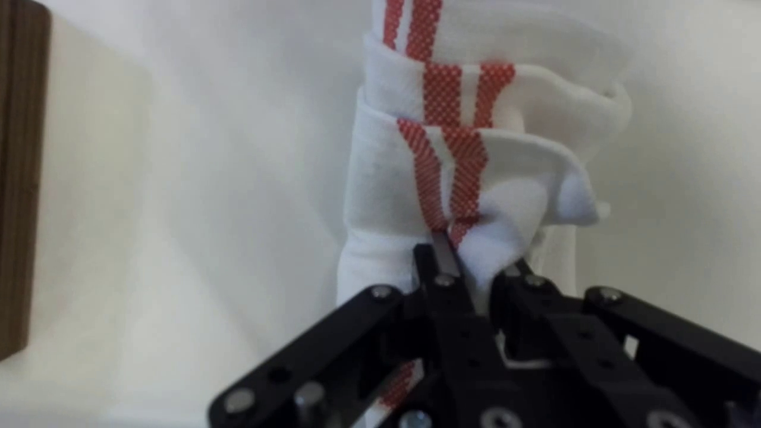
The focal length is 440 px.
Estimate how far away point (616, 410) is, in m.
0.07
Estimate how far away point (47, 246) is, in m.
0.19
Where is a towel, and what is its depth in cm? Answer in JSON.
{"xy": [392, 184], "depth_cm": 14.5}
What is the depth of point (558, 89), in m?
0.13
